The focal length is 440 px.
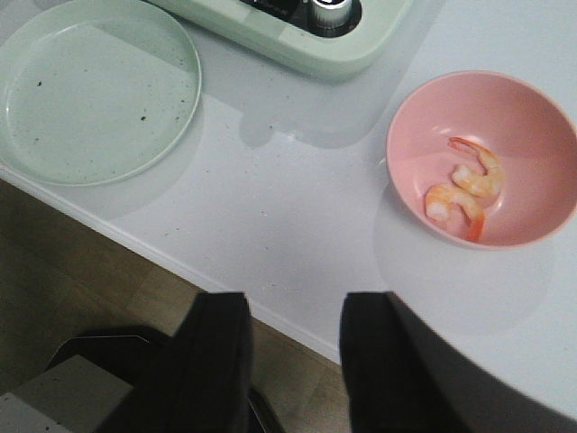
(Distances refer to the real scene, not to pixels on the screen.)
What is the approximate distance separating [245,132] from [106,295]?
913 mm

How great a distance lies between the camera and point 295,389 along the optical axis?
1.05 m

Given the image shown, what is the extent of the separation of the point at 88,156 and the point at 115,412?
13.29 inches

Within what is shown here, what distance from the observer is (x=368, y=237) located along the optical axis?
35.3 centimetres

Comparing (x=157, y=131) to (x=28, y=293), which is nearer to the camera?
(x=157, y=131)

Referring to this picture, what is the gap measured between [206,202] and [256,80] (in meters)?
0.12

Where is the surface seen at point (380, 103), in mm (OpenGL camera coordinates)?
(83, 90, -390)

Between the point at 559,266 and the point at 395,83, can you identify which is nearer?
the point at 559,266

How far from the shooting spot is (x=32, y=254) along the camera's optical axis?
1.18 metres

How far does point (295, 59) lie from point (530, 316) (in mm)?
262

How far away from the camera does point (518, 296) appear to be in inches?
13.23

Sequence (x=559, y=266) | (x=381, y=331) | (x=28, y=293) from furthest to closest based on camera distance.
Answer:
1. (x=28, y=293)
2. (x=559, y=266)
3. (x=381, y=331)

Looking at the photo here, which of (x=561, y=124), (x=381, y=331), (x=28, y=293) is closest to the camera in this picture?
(x=381, y=331)

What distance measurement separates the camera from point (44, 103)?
38.8 cm

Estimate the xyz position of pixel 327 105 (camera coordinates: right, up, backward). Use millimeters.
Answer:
(37, 88, -389)

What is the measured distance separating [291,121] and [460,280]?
0.617 feet

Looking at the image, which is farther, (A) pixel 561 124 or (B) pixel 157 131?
(B) pixel 157 131

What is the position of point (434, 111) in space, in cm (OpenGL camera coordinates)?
(11.4, 7.3, -34.4)

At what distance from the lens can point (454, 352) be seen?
3.36 inches

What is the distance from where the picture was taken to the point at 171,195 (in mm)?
363

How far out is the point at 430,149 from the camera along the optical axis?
36.0cm

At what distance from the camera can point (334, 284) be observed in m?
0.34
